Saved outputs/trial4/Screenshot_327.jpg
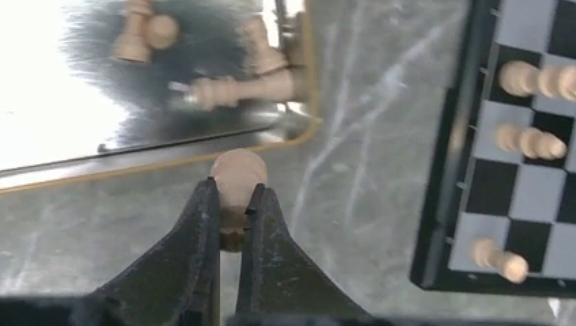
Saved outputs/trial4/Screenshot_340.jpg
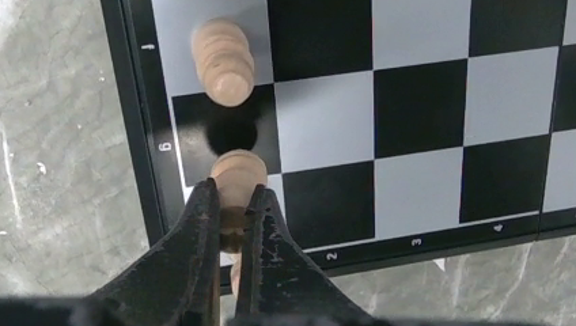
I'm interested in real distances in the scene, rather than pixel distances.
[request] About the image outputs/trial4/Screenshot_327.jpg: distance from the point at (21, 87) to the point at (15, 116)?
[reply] 1.3 cm
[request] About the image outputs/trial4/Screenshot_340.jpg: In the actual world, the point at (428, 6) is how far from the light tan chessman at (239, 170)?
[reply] 7.9 cm
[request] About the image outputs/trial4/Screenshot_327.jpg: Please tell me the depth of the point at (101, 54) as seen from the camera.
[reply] 27.2 cm
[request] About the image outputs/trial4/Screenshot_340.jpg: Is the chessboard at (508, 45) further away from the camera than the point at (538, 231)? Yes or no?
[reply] no
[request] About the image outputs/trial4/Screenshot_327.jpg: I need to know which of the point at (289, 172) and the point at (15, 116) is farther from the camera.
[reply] the point at (289, 172)
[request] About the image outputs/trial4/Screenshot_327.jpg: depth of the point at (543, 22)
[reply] 32.3 cm
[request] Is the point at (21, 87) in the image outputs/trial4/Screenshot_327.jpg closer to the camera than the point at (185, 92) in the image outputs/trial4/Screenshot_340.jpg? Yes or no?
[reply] no
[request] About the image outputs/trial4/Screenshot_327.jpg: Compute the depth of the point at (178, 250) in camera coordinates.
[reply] 9.9 cm
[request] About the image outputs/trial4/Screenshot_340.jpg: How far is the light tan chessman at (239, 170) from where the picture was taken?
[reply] 15.1 cm
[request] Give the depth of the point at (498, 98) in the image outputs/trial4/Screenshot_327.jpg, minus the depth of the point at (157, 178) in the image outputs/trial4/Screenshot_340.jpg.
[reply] 13.6 cm
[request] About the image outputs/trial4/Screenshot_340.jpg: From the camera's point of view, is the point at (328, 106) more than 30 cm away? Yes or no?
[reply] no
